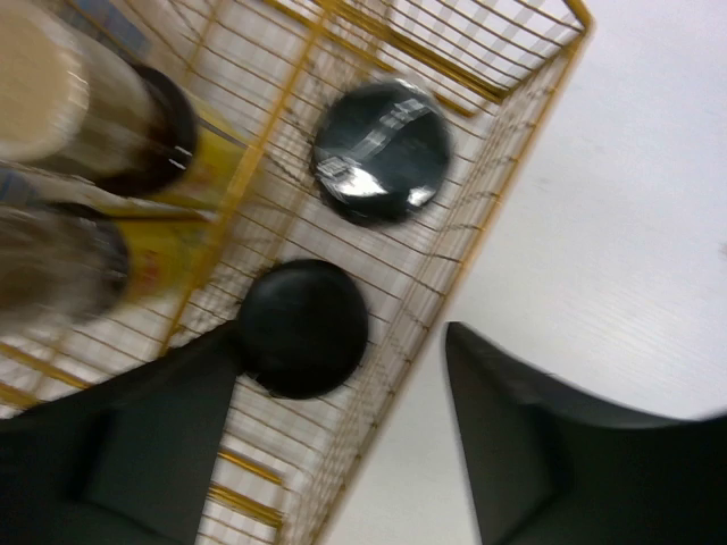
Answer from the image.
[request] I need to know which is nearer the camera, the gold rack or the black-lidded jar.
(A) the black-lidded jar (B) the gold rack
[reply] A
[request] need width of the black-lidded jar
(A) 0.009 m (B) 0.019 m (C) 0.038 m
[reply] C
